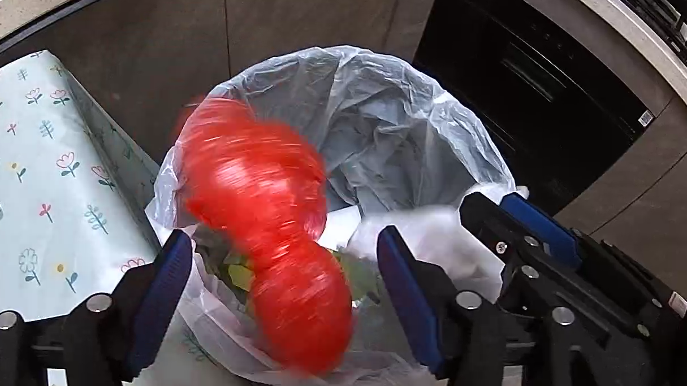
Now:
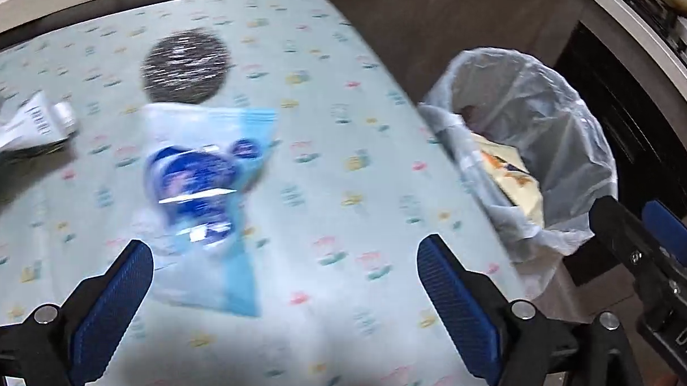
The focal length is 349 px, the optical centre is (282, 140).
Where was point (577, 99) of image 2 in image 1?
[435, 94]
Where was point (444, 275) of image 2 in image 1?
on the gripper
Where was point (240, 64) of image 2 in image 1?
out of view
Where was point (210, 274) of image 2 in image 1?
out of view
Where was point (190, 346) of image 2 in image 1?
out of view
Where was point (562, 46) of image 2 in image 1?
out of view
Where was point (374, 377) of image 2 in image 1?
out of view
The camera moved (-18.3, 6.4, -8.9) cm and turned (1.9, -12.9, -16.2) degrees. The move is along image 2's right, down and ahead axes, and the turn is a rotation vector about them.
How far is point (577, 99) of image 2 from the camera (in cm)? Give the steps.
In image 1: (435, 94)
Lens distortion: too large to triangulate
Depth by eye ~ 31.4 cm
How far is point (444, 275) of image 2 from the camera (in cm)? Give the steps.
In image 1: it moves with the camera, so can't triangulate
Depth by eye ~ 9.2 cm
